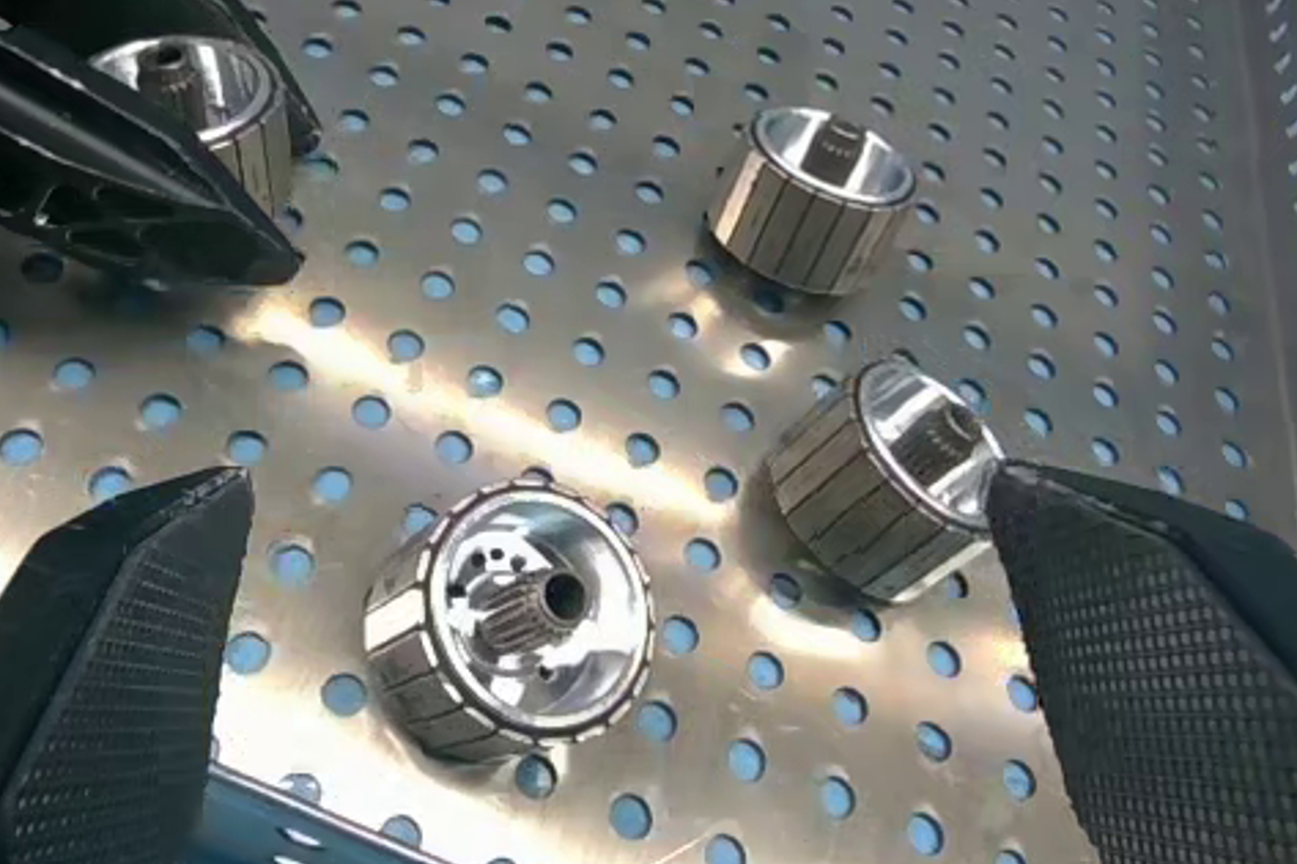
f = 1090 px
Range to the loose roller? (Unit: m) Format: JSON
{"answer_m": 0.141}
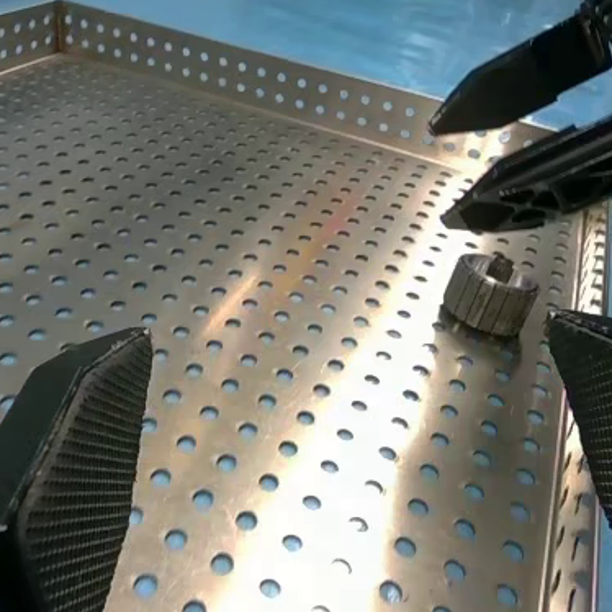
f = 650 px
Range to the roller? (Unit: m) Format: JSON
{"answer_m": 0.243}
